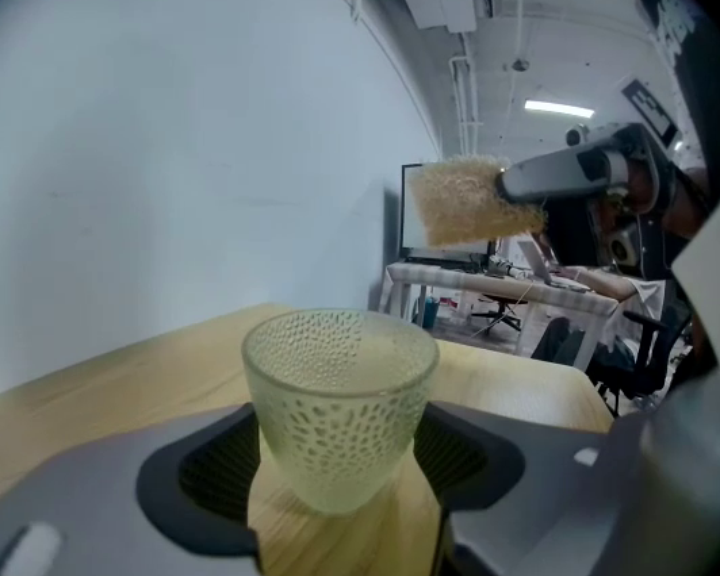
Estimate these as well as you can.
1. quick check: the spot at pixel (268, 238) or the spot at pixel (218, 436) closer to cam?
spot at pixel (218, 436)
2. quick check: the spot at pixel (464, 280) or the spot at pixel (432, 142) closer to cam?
spot at pixel (464, 280)
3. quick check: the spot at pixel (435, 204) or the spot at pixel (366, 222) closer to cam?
spot at pixel (435, 204)
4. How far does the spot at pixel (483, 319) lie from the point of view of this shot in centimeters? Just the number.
234.5
